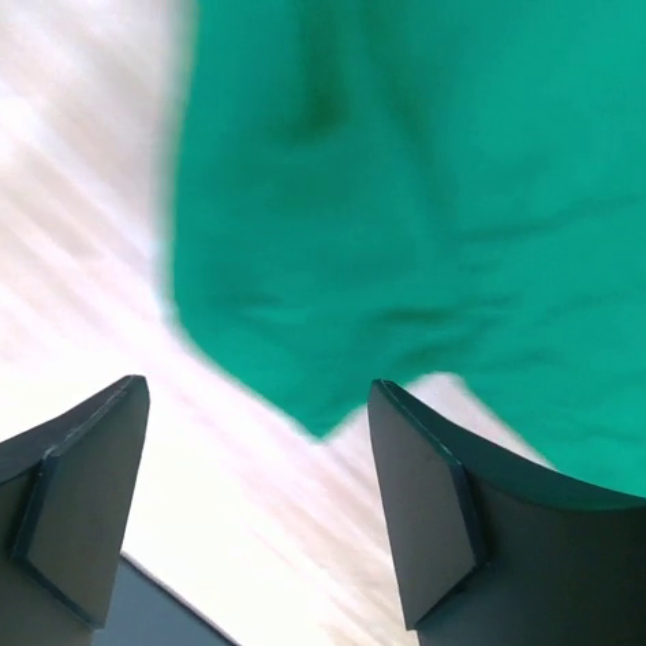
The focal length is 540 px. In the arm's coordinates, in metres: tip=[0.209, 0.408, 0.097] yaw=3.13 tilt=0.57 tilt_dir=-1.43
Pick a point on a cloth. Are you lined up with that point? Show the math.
Cloth: pixel (445, 185)
Where the gripper would land: (276, 311)
Offset right in the picture ≈ 0.063 m
Offset up in the picture ≈ 0.052 m
Picture right, in the arm's axes = (cos(yaw), sin(yaw)) = (cos(3.13), sin(3.13)) = (-1.000, 0.012)
Picture up, in the arm's axes = (-sin(yaw), cos(yaw)) = (-0.012, -1.000)
Move = offset right × picture right + offset up × picture up = 0.063 × (-1.000, 0.012) + 0.052 × (-0.012, -1.000) = (-0.064, -0.051) m
Goal = tip + move = (0.209, 0.408) + (-0.064, -0.051) = (0.145, 0.357) m
Distance to move = √((-0.064)² + (-0.051)²) = 0.082 m
Lined up (within 0.02 m)? 0.082 ≥ 0.02, so no
